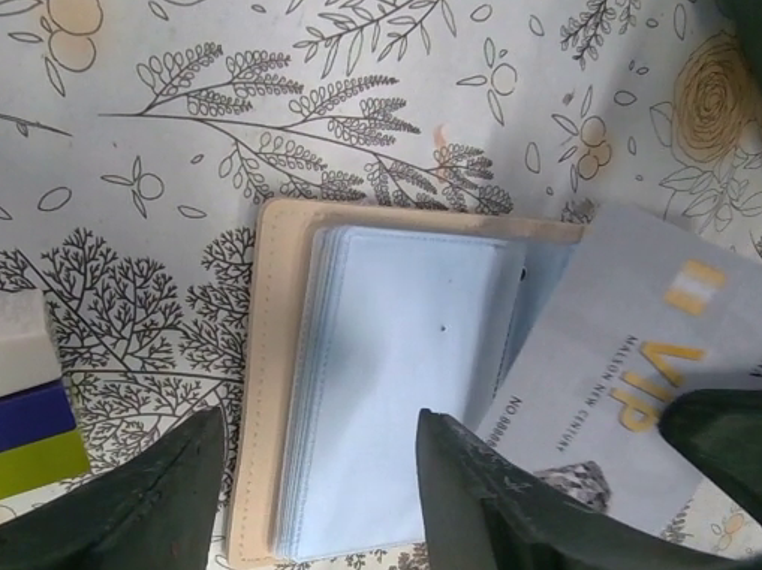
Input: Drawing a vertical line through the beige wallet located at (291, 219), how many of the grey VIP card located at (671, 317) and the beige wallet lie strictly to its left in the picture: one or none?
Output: none
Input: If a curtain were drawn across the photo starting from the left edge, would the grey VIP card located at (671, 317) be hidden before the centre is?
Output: no
